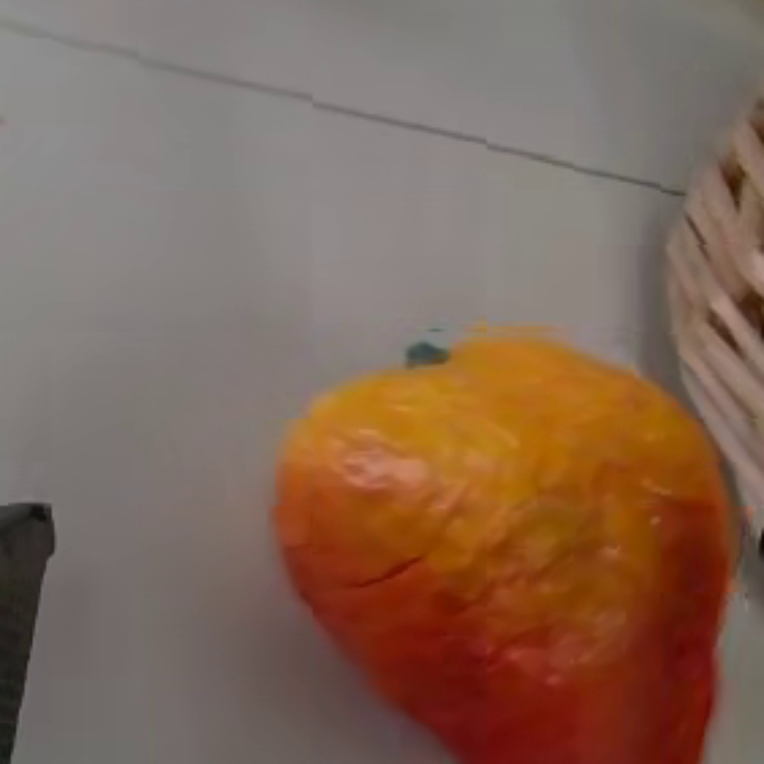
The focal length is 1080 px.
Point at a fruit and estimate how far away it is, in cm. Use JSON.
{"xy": [504, 515], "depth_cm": 12.5}
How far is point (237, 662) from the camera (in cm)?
14.2
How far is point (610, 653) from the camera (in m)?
0.128
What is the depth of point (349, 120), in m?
0.229
